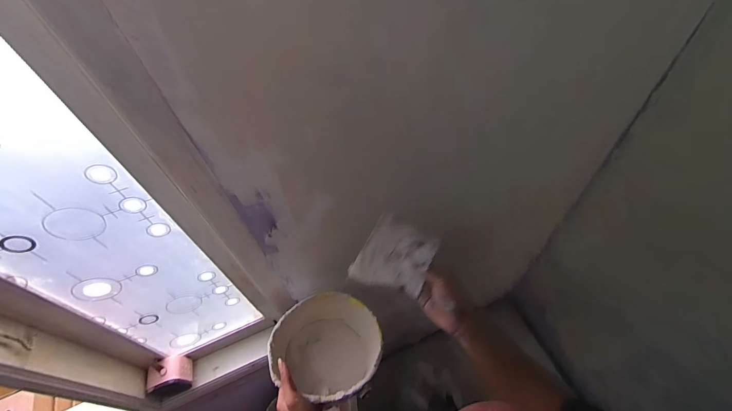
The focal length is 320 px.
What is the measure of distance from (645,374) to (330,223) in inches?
41.88

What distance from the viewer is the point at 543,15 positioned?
0.592 metres

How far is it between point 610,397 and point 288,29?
143.3 centimetres

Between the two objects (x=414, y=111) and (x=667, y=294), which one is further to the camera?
(x=667, y=294)

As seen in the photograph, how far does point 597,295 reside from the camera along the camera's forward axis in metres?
1.034

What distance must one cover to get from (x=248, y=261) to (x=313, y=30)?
0.393m

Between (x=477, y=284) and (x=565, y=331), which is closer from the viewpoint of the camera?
(x=565, y=331)

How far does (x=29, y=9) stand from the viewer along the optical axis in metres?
0.316

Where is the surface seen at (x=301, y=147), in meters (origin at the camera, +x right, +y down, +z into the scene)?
(-0.102, -0.092, 0.502)

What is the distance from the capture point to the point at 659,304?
0.826 metres

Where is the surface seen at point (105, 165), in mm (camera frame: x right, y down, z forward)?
(-360, -56, 440)

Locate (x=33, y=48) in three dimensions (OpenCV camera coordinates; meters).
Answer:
(-0.340, -0.161, 0.326)

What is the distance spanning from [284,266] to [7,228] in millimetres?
391

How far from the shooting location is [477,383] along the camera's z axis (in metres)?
1.163

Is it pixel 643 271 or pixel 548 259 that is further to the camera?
pixel 548 259

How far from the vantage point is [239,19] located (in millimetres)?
419

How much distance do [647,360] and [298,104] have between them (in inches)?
45.99

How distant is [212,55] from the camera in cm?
41.4

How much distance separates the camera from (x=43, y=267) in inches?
20.28

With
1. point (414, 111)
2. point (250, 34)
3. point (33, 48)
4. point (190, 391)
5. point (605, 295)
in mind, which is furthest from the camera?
point (605, 295)

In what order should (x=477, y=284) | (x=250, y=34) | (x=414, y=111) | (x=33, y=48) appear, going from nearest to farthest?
1. (x=33, y=48)
2. (x=250, y=34)
3. (x=414, y=111)
4. (x=477, y=284)

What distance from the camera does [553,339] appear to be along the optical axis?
1282mm

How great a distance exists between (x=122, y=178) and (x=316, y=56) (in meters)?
0.333
